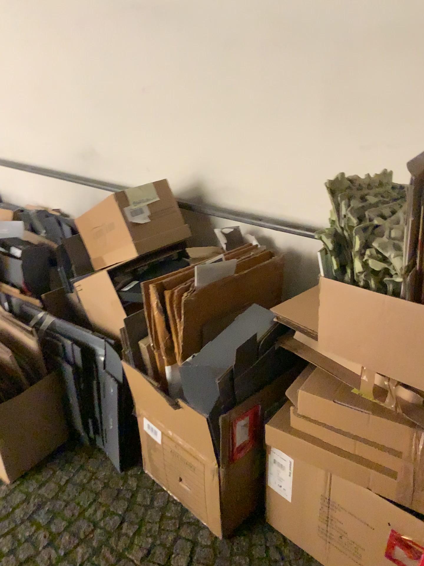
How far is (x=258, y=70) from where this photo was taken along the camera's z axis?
159cm

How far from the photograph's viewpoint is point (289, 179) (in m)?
1.65

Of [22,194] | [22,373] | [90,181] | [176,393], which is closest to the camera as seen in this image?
[176,393]

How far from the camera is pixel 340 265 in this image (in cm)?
106

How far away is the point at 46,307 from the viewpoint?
2047mm

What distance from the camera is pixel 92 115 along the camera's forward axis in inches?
88.8

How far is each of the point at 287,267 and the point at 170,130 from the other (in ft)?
2.53

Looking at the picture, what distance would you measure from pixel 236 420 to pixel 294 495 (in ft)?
0.95

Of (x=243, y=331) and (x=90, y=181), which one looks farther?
(x=90, y=181)

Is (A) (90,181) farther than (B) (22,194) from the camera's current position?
No

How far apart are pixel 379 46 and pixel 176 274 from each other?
878mm

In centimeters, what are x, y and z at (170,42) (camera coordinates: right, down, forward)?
(-16, -91, 180)

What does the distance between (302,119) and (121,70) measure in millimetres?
927

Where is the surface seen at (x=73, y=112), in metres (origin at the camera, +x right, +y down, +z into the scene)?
(-0.70, -0.83, 2.36)

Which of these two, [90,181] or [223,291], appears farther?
[90,181]

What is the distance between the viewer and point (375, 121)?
1.38 m

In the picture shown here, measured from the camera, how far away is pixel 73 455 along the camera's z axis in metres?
1.84

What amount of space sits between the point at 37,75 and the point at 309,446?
89.9 inches

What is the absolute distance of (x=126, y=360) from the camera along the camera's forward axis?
1746 millimetres

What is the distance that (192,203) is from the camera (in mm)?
1987

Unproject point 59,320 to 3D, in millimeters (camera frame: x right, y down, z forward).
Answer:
(-618, 178, 1908)

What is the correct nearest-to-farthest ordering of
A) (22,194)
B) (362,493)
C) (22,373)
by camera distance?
(362,493) → (22,373) → (22,194)

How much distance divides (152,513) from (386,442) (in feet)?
3.02
